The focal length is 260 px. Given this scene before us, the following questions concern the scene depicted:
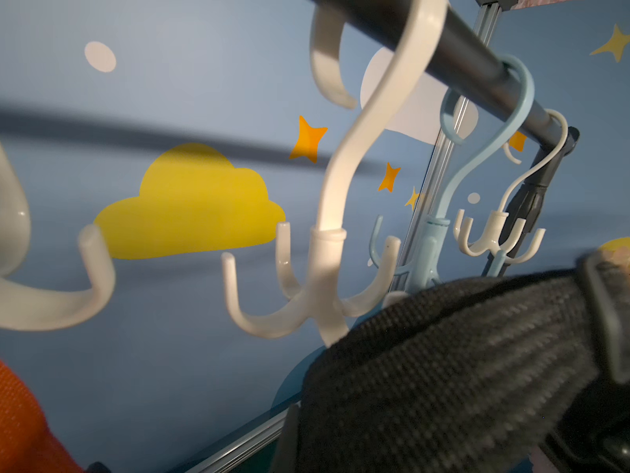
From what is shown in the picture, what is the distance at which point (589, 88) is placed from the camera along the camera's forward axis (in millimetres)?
544

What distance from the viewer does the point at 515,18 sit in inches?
24.06

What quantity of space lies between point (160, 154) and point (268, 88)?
148 mm

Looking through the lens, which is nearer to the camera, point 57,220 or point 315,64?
point 315,64

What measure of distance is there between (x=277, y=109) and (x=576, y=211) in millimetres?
618

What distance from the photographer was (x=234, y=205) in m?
0.36

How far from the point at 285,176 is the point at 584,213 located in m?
0.60

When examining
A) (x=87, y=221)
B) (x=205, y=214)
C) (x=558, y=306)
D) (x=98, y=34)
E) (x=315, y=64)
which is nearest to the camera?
(x=558, y=306)

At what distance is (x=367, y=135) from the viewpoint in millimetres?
82

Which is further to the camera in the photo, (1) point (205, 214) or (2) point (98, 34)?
(1) point (205, 214)

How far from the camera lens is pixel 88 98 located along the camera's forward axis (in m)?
0.23

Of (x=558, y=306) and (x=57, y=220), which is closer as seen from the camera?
(x=558, y=306)

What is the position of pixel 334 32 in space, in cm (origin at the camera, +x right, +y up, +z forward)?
(0.6, 5.8, 8.5)

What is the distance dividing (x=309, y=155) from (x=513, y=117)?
0.30 m

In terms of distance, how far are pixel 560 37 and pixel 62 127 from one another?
0.82 metres

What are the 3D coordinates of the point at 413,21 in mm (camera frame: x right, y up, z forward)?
(24, 49, 69)

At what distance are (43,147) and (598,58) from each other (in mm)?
847

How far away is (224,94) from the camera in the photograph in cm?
30.2

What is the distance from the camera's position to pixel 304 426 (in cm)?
6.8

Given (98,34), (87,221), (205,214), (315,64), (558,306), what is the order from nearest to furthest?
(558,306)
(315,64)
(98,34)
(87,221)
(205,214)

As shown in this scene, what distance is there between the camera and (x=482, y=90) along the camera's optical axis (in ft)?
0.45

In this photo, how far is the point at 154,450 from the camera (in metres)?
0.41

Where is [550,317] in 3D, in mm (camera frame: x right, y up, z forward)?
(55, -18, 63)
